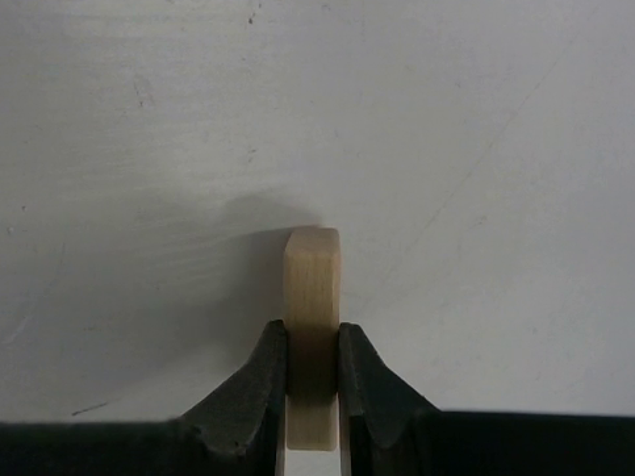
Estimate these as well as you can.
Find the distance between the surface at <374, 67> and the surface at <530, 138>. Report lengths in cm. 7.7 centimetres
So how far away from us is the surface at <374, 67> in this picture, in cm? 15.1 centimetres.
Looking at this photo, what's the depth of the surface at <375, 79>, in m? It's 0.153 metres away.
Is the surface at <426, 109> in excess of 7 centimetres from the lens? yes
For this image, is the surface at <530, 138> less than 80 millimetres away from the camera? no
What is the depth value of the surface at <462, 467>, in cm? 3.3 centimetres.
